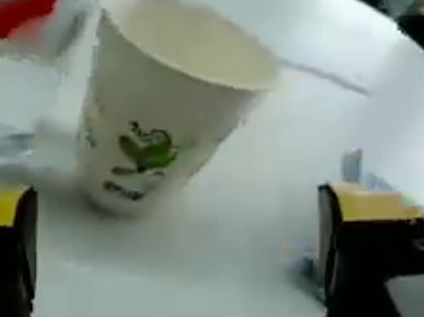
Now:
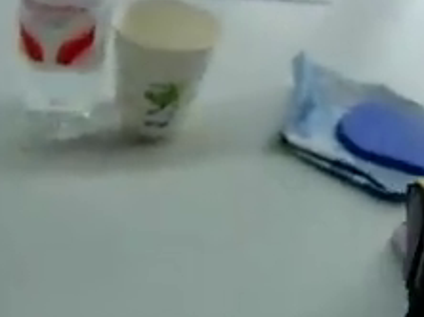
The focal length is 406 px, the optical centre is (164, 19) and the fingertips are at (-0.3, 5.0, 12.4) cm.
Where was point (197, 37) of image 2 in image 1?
[230, 67]
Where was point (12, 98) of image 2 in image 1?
out of view
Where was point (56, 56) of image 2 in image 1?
out of view
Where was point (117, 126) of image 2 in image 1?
[67, 173]
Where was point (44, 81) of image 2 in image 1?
out of view
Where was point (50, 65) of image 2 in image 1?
out of view
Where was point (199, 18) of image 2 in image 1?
[239, 42]
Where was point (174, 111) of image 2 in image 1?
[158, 182]
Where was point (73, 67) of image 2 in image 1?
[14, 48]
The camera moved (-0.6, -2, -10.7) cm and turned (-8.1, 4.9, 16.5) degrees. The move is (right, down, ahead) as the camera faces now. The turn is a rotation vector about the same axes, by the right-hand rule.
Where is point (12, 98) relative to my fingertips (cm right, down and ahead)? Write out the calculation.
Match in image 1: out of view, so can't triangulate
Depth by eye ≈ 28.5 cm
Right of the camera ≈ -11.4 cm
Down from the camera ≈ 6.0 cm
From the fingertips = (right, down, depth) - fingertips = (-11.4, 6.0, 28.5) - (-0.3, 5.0, 12.4) = (-11.1, 1.0, 16.1) cm
If I closed now, would that point be between the fingertips? no
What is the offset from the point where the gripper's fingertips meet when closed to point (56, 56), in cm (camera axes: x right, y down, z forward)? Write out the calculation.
Match in image 1: out of view, so can't triangulate
Depth by eye ≈ 22.3 cm
Right of the camera ≈ -6.1 cm
Down from the camera ≈ 2.1 cm
From the fingertips = (right, down, depth) - fingertips = (-6.1, 2.1, 22.3) - (-0.3, 5.0, 12.4) = (-5.8, -2.9, 9.9) cm
If I closed now, would that point be between the fingertips? no
